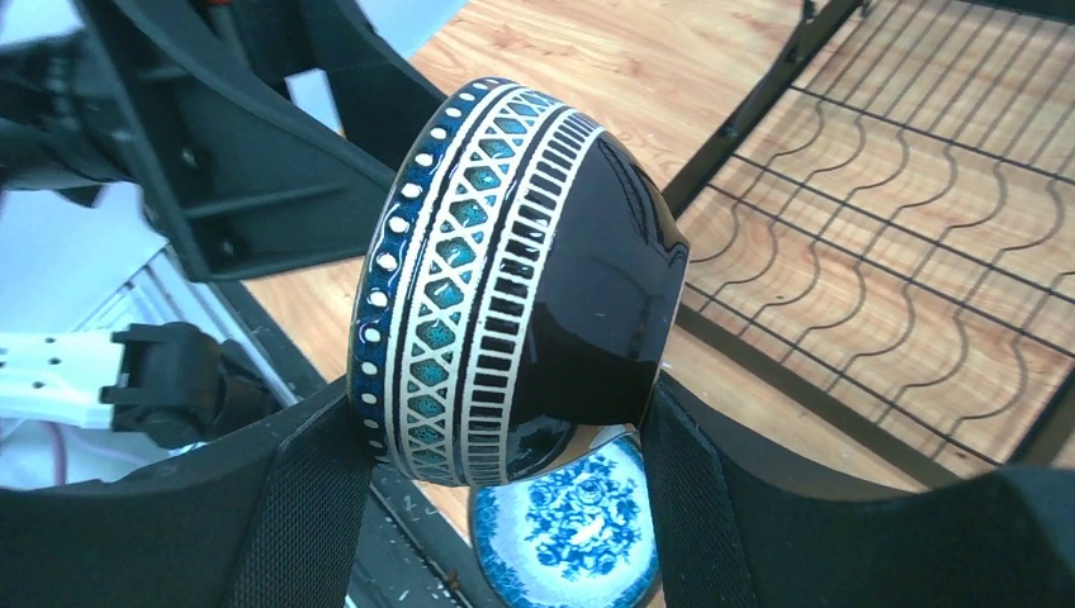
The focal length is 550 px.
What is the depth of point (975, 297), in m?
0.385
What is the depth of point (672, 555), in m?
0.110
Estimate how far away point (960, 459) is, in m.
0.348
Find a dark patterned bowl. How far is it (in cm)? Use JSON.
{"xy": [520, 288], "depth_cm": 10.3}
